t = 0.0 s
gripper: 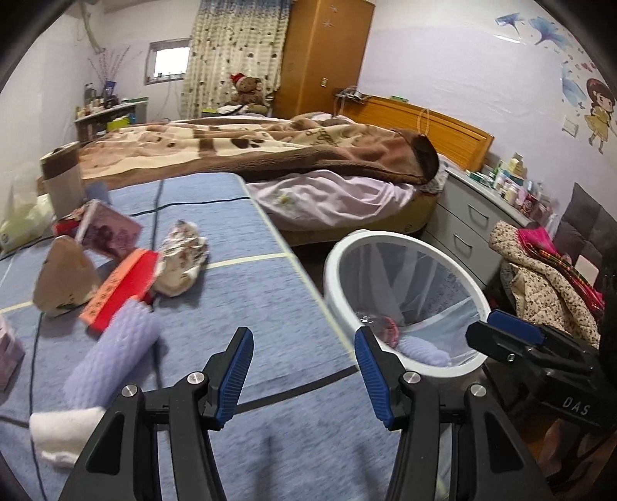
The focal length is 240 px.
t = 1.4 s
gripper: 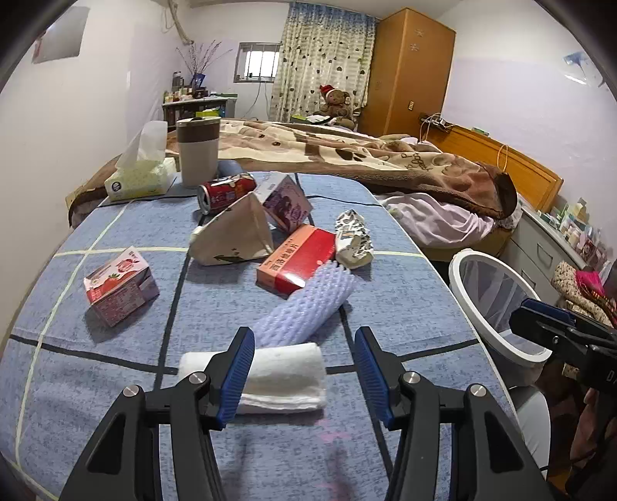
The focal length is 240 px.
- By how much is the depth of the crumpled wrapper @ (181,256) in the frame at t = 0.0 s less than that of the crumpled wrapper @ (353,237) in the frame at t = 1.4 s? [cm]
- 5.8 centimetres
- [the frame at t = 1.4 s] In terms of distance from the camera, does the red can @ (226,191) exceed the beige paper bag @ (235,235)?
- yes
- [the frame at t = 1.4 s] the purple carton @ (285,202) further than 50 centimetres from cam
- no
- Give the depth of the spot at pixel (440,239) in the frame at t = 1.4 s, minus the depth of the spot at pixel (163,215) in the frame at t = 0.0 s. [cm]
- 37.3 centimetres
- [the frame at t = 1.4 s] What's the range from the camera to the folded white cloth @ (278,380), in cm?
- 14.4 centimetres
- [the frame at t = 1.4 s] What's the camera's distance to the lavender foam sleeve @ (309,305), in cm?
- 19.0 centimetres
